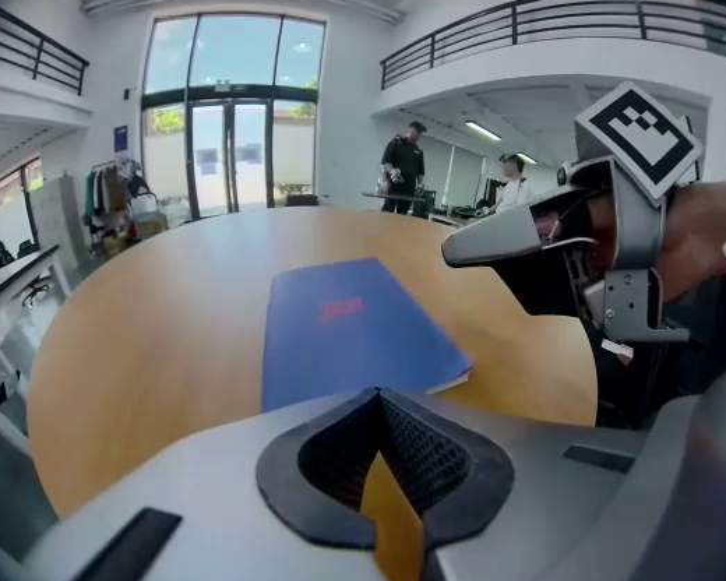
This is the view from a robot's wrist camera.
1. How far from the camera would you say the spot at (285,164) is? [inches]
Roughly 150.4 inches.
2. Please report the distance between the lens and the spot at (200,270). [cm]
About 30.9 centimeters.
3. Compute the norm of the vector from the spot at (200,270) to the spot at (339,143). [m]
Estimated: 4.632 meters.
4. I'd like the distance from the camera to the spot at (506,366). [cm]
It's roughly 18.3 centimeters from the lens.
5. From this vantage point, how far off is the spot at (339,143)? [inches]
Maybe 150.9 inches.
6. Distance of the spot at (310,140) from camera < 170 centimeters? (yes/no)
no
